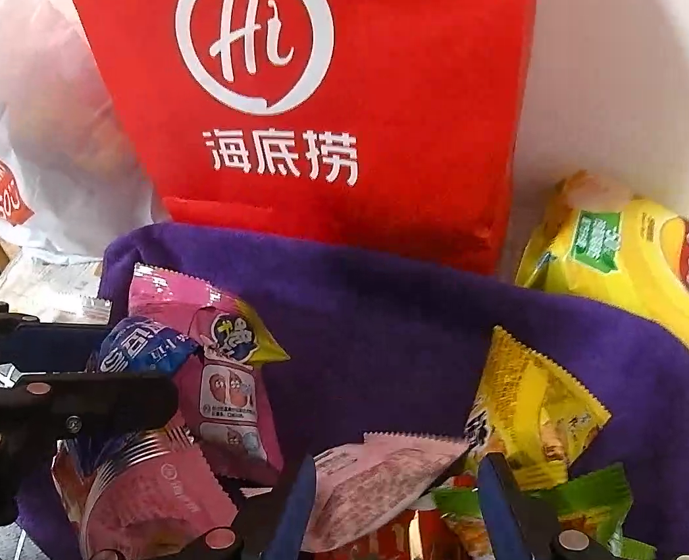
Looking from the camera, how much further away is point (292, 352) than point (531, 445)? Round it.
Roughly 10 centimeters farther from the camera.
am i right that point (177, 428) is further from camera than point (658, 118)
no
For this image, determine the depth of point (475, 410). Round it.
Close to 14 centimeters.
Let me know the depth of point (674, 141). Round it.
19 centimeters.
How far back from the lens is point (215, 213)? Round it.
I'd say 25 centimeters.
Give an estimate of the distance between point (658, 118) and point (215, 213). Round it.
About 29 centimeters, straight-line.
